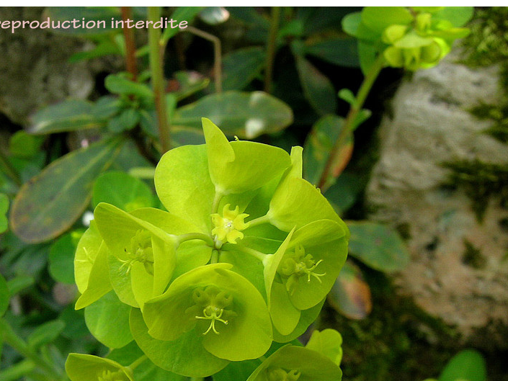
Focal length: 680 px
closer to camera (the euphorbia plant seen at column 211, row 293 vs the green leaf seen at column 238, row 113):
euphorbia plant
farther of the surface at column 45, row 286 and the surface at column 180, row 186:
surface at column 45, row 286
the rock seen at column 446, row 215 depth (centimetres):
19
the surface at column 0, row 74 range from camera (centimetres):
21
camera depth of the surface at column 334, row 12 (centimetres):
20
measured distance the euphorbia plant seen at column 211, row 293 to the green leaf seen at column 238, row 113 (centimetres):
9
